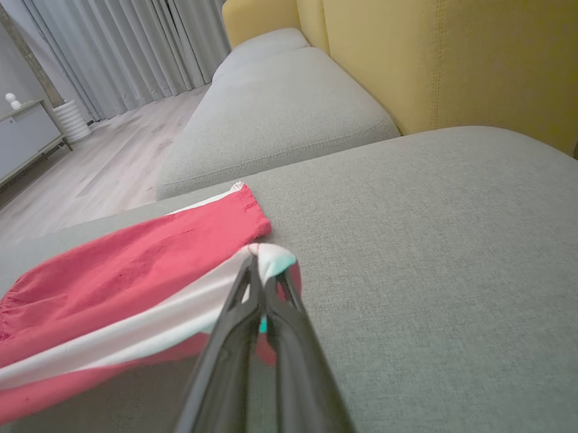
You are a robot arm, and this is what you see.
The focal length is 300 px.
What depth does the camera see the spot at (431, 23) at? ~0.509 metres.
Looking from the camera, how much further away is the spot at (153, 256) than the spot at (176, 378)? ~0.097 metres.
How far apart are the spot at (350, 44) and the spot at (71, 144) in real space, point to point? ~3.139 metres.
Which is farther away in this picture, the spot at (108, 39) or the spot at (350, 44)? The spot at (108, 39).
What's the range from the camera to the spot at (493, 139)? ~0.424 metres.
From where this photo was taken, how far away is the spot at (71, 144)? ~2.941 metres.
